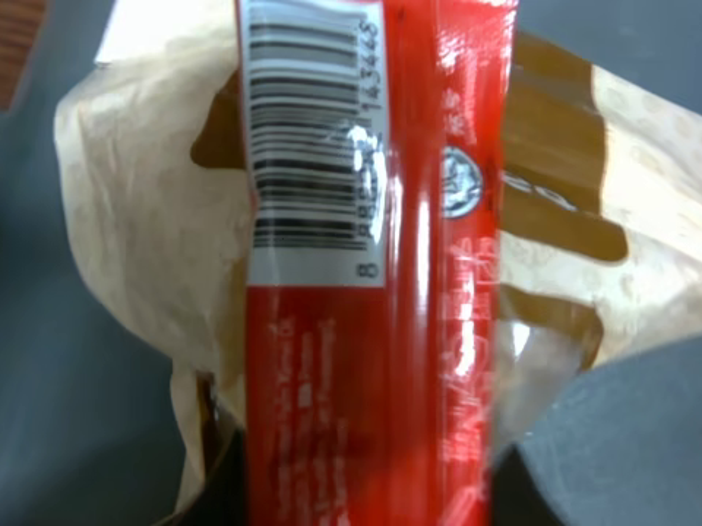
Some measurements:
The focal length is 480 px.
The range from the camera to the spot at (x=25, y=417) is 9.5 cm.
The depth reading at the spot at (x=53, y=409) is 9.5 cm.
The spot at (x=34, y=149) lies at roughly 10.0 cm from the camera.
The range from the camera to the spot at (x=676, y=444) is 10.6 cm.
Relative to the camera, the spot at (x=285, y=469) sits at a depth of 5.5 cm.
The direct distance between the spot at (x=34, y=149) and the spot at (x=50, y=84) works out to 1.4 cm.
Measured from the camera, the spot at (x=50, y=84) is 10.0 cm away.
